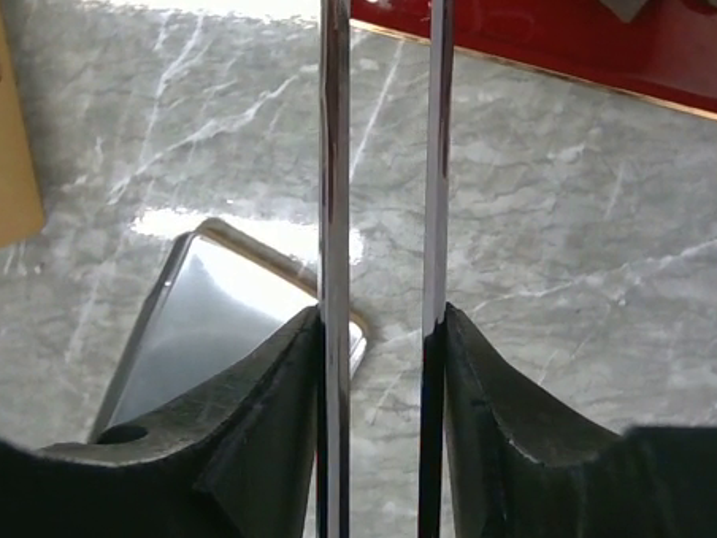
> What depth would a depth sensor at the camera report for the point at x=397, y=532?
About 39cm
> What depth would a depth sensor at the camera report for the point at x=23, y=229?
About 35cm
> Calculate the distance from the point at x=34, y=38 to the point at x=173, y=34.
About 8cm
